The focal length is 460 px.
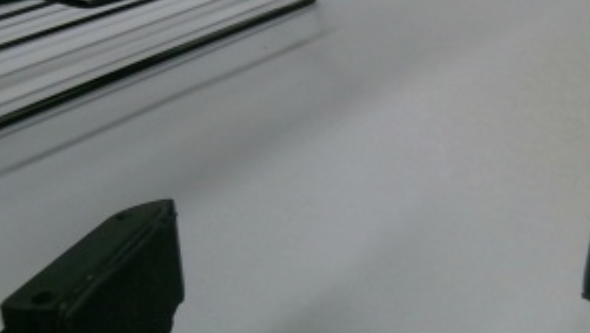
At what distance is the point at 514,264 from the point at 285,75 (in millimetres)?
130

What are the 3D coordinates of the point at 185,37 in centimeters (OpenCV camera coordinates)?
(-5.4, -6.4, 23.7)

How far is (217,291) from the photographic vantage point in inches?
5.94

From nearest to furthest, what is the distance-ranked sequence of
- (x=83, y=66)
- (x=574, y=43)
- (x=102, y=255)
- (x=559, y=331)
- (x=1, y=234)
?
(x=102, y=255), (x=559, y=331), (x=1, y=234), (x=83, y=66), (x=574, y=43)

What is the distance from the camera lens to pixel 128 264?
0.243ft

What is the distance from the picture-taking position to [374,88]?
0.22 m

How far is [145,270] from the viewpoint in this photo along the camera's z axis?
0.260 feet

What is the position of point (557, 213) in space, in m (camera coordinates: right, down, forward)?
(0.102, 0.018, 0.170)

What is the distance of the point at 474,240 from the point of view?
0.16m

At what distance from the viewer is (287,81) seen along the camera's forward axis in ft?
0.71

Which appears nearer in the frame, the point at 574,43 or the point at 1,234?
the point at 1,234

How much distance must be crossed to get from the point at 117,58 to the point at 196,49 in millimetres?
36

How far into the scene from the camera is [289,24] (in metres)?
0.25

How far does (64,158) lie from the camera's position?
18.7cm

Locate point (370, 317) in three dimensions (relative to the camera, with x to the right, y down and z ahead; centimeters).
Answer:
(2.4, 4.9, 14.4)

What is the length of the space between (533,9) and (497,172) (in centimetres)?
13.6

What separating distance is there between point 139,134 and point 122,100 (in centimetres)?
2.3

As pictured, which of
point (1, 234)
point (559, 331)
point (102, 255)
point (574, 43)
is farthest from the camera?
point (574, 43)

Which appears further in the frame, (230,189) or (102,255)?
(230,189)

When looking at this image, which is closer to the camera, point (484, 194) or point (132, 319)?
point (132, 319)

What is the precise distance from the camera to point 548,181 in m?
0.18

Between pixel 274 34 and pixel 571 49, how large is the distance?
159 millimetres

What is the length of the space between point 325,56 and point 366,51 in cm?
2.1
